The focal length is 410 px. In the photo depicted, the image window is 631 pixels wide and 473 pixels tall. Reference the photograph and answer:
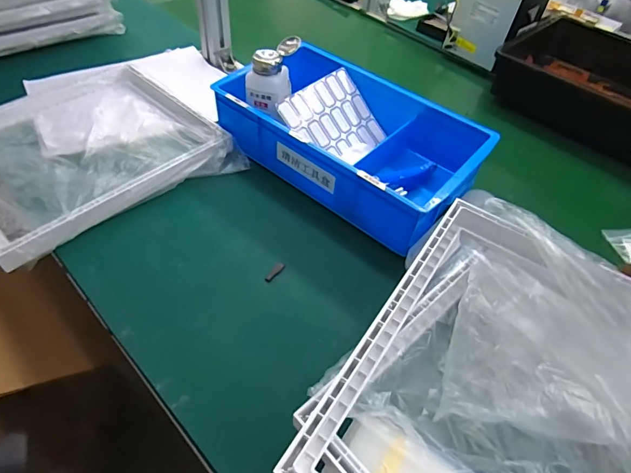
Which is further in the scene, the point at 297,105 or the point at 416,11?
the point at 416,11

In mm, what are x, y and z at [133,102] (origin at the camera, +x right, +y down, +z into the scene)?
(-288, -212, 657)

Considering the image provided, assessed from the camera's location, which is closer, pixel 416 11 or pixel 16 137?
pixel 16 137

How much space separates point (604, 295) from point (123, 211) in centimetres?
52.2

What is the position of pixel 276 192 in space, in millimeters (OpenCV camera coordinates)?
(-54, -60, 570)

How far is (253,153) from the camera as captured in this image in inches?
23.31

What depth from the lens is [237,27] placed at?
1597mm

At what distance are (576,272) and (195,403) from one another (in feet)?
1.208

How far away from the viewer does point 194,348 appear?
0.412 meters

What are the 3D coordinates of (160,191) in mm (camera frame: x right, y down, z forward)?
(-202, -58, 537)

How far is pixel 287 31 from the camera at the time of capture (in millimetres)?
1640

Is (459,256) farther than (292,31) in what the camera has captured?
No

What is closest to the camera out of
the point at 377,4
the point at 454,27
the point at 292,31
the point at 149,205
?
the point at 149,205

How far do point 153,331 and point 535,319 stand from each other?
1.251ft

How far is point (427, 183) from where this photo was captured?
0.576 m

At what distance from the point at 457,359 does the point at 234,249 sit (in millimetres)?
278

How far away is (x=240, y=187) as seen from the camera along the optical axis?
0.571 metres

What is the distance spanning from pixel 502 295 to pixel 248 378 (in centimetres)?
26.3

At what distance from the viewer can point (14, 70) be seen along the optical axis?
0.773 meters

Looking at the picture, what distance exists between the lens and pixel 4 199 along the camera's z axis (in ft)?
1.680

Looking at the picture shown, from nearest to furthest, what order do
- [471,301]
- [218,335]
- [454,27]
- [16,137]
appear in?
[471,301], [218,335], [16,137], [454,27]

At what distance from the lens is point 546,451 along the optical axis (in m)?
0.336

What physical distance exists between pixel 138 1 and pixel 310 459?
985 mm
